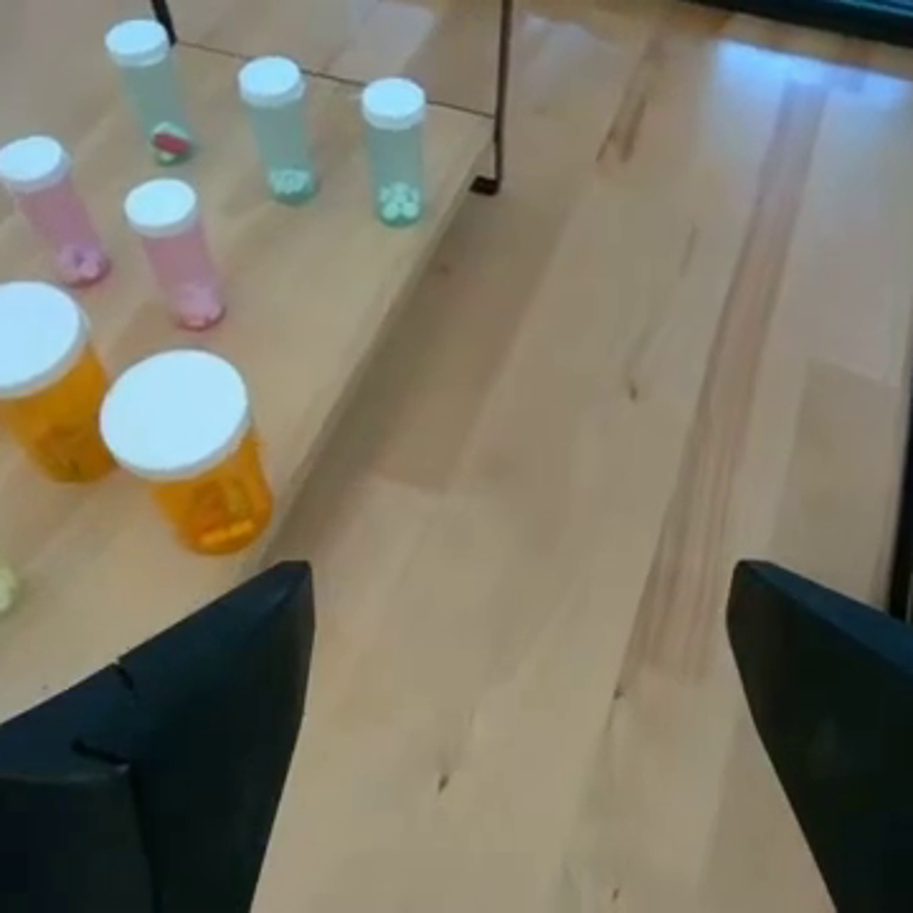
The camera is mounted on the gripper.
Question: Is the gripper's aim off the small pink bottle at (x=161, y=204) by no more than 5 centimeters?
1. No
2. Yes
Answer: 1

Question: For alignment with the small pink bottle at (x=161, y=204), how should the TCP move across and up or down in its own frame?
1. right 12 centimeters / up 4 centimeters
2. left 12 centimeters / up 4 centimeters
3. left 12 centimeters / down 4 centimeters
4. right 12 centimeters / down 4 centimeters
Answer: 2

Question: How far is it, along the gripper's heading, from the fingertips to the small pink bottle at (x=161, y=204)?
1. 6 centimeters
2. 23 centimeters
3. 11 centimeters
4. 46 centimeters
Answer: 2

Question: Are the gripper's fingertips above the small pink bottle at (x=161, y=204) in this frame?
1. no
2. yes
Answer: 1

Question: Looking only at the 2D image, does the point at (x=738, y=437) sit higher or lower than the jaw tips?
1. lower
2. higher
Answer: 2

